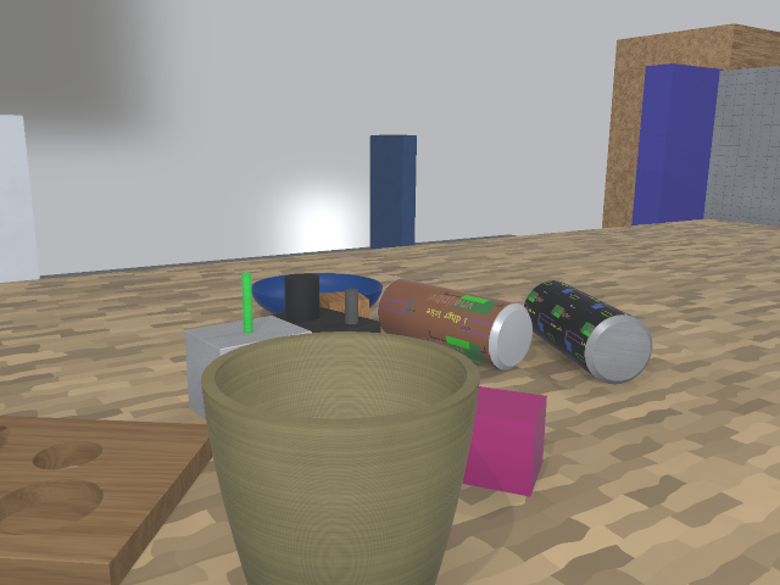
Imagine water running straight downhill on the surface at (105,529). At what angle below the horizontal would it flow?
about 0 deg

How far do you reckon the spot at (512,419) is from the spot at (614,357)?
about 187mm

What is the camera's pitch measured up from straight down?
about 77 deg

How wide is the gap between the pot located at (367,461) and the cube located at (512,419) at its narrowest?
about 49mm

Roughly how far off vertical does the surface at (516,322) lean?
about 0 deg

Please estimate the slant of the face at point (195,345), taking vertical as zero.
about 1 deg

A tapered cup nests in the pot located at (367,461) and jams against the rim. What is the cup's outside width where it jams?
about 94mm

